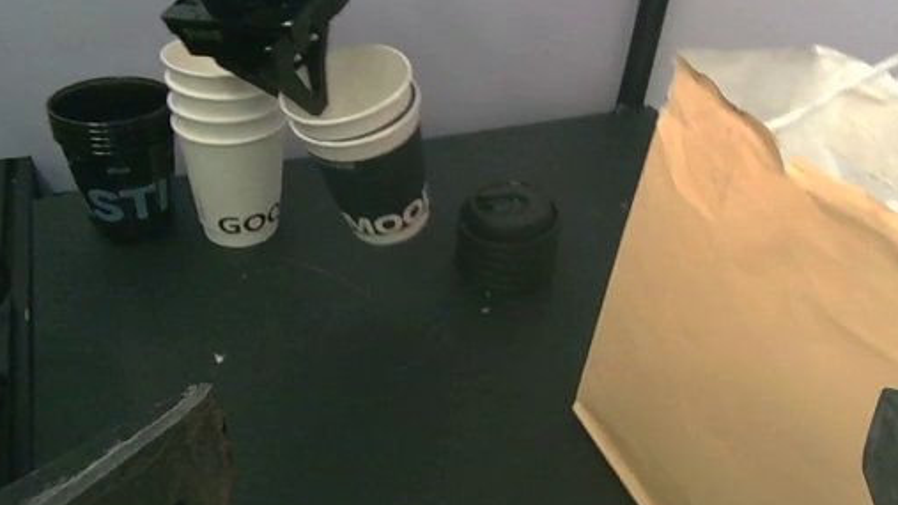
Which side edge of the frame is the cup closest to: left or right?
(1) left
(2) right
(1)
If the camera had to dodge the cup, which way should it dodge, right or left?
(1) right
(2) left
(1)
